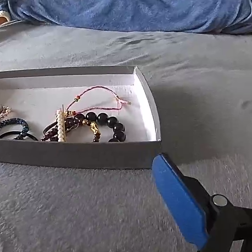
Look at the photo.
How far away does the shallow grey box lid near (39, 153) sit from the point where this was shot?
roughly 0.195 meters
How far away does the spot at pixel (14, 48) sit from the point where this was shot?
roughly 0.580 meters
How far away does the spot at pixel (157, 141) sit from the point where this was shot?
roughly 0.196 meters
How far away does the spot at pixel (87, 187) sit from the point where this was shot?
roughly 0.194 meters
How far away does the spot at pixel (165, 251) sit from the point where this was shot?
roughly 0.146 meters
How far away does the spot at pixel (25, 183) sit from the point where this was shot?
roughly 0.187 meters
